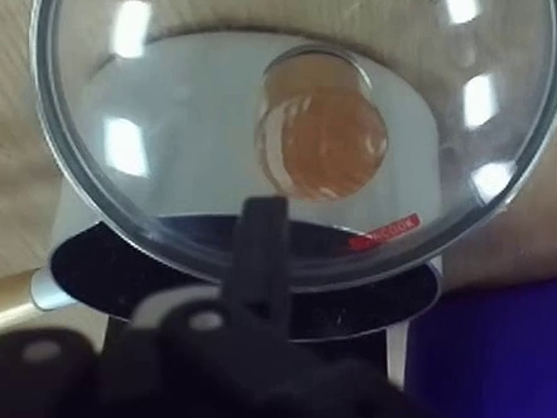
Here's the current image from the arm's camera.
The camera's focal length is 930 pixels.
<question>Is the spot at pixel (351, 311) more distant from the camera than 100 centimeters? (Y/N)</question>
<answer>N.</answer>
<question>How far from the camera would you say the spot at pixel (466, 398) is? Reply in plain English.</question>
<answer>The depth of the spot at pixel (466, 398) is 60.1 centimeters.</answer>
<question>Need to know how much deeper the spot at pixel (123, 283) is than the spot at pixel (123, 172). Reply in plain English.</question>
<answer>Seen from the camera, the spot at pixel (123, 283) lies further off than the spot at pixel (123, 172) by about 9.4 centimeters.</answer>
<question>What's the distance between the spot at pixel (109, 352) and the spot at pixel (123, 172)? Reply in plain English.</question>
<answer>The spot at pixel (109, 352) and the spot at pixel (123, 172) sit about 23.3 centimeters from each other.</answer>
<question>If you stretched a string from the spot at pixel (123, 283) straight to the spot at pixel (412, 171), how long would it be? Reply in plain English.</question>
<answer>The 3D distance between the spot at pixel (123, 283) and the spot at pixel (412, 171) comes to 16.4 centimeters.</answer>
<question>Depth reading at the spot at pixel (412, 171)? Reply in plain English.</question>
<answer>The range from the camera to the spot at pixel (412, 171) is 34.3 centimeters.</answer>
